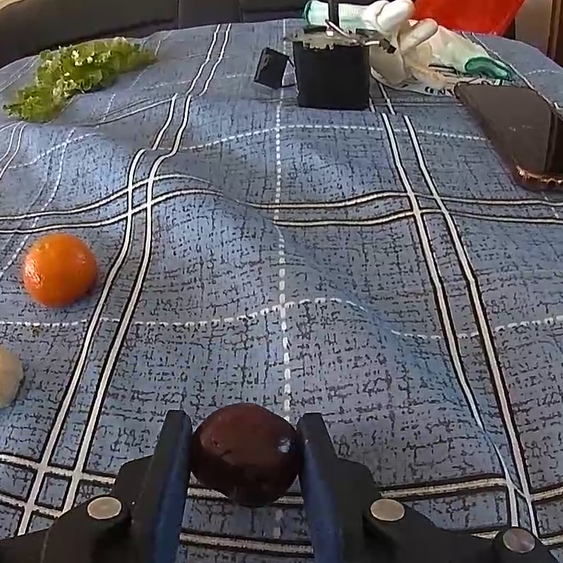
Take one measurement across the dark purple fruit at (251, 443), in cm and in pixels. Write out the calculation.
Physical size ≈ 2.6 cm
Endpoints: (223, 495), (270, 410)
Size in the image = √((270 − 223)² + (495 − 410)²) = 97 px
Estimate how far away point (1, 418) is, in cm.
15.9
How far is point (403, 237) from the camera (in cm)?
19.4
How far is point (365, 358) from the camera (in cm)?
14.5
